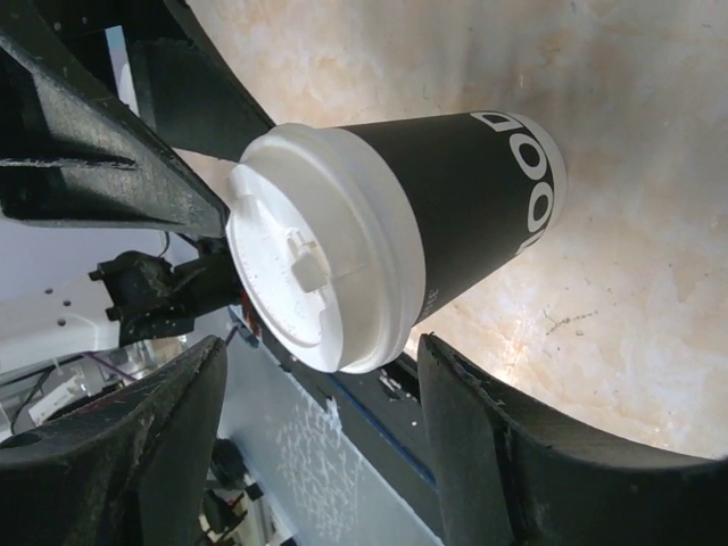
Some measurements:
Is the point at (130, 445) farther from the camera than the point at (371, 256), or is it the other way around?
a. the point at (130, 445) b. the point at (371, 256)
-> b. the point at (371, 256)
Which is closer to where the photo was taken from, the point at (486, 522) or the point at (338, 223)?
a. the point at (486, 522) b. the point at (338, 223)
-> a. the point at (486, 522)
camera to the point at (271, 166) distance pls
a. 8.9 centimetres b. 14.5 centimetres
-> b. 14.5 centimetres
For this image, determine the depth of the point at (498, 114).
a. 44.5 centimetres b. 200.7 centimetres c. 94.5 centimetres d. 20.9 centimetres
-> d. 20.9 centimetres
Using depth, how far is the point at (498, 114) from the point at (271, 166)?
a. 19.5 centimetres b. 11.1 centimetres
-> b. 11.1 centimetres
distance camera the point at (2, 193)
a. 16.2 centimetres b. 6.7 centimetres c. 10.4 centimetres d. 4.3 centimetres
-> a. 16.2 centimetres
